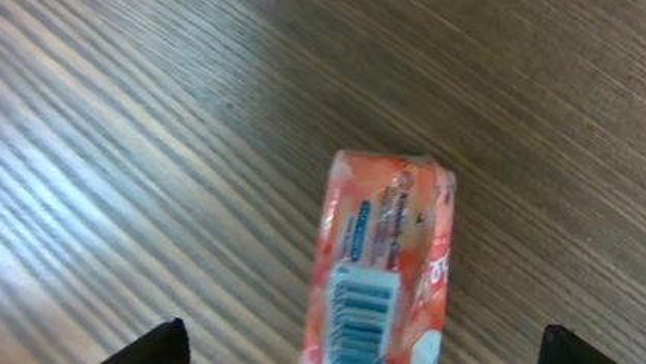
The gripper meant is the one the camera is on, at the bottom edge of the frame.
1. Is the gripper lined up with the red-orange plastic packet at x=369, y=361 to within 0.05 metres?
yes
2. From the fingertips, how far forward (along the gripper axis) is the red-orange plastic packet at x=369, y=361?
approx. 0.017 metres
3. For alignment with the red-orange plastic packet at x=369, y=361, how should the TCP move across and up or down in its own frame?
0.002 metres right; 0.021 metres down
